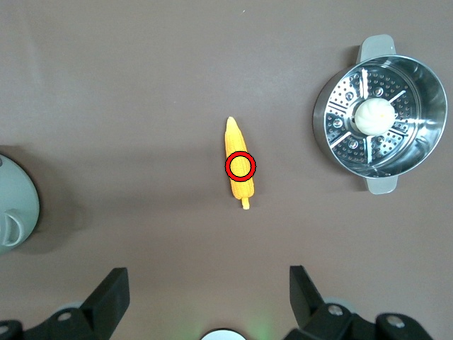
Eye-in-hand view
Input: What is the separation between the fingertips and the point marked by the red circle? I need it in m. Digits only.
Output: 0.43
